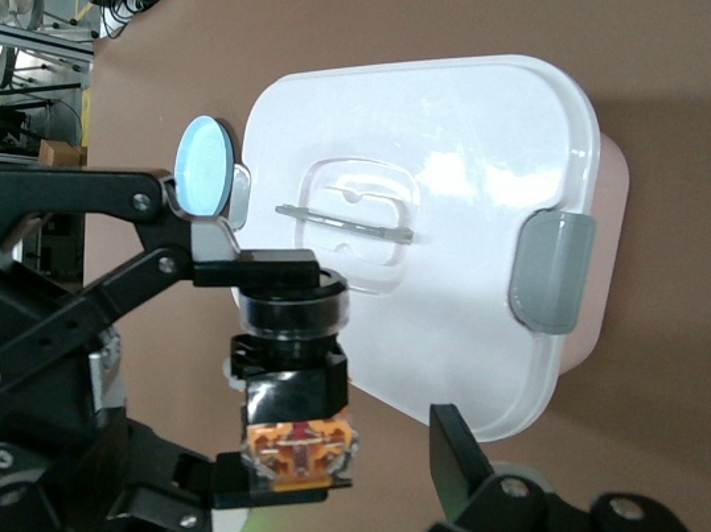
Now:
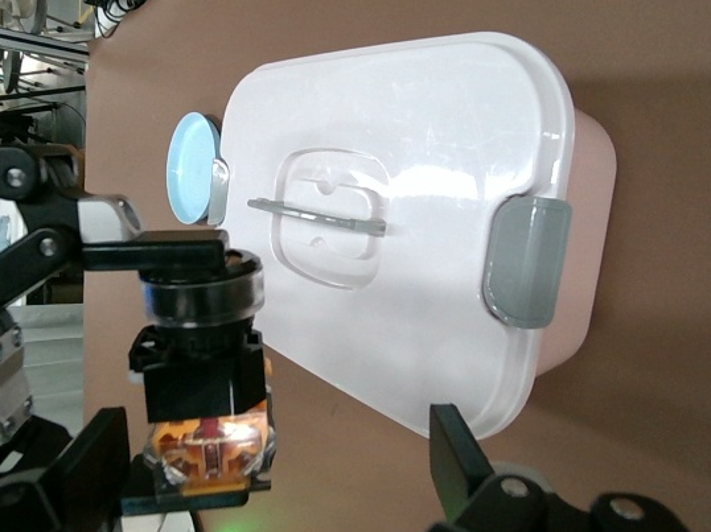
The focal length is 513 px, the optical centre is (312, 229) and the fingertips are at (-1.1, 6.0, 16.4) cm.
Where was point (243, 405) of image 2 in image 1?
[330, 410]
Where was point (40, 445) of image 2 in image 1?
[133, 444]
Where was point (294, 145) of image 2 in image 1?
[319, 154]
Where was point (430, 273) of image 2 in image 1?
[456, 281]
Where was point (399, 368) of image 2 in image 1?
[424, 370]
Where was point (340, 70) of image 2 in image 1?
[368, 84]
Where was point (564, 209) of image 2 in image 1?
[590, 223]
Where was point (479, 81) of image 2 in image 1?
[509, 101]
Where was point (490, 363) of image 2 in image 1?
[516, 367]
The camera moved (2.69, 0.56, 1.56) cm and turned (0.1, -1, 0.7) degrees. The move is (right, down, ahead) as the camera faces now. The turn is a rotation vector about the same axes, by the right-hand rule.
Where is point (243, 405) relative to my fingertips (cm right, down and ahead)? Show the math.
Match in image 1: (330, 410)
Lens distortion: small
Without the rotation = (330, 410) rotated by (-0.1, 1, -0.7) degrees = (341, 411)
Disparity in x = 341 - 243 = 98 px
Pixels from centre = 341 - 312 = 29 px
Depth = (focal length · move right - pixels from centre · move ahead) / disparity = (513 · 2.69 - 29 · 1.56) / 98 = (1379.97 - 45.24) / 98 = 1334.73 / 98 = 13.6 cm
Right of the camera = (x - centre x) · depth / focal length = (243 - 312) · 13.6 / 513 = -1.8 cm
Down from the camera = (y - centre y) · depth / focal length = (405 - 229) · 13.6 / 513 = 4.7 cm
Offset = (right, down, depth) - fingertips = (-1.8, 4.7, 13.6) - (-1.1, 6.0, 16.4) = (-0.7, -1.3, -2.8) cm
Between the fingers? maybe
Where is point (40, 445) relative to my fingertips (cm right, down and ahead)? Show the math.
Match in image 1: (133, 444)
Lens distortion: small
Without the rotation = (133, 444) rotated by (-0.1, 1, -0.7) degrees = (145, 446)
Disparity in x = 145 - 40 = 105 px
Pixels from centre = 145 - 312 = -167 px
Depth = (focal length · move right - pixels from centre · move ahead) / disparity = (513 · 2.69 - (-167) · 1.56) / 105 = (1379.97 - (-260.52)) / 105 = 1640.49 / 105 = 15.6 cm
Right of the camera ≈ -8.4 cm
Down from the camera ≈ 6.7 cm
Offset = (right, down, depth) - fingertips = (-8.4, 6.7, 15.6) - (-1.1, 6.0, 16.4) = (-7.3, 0.7, -0.8) cm
Between the fingers? no
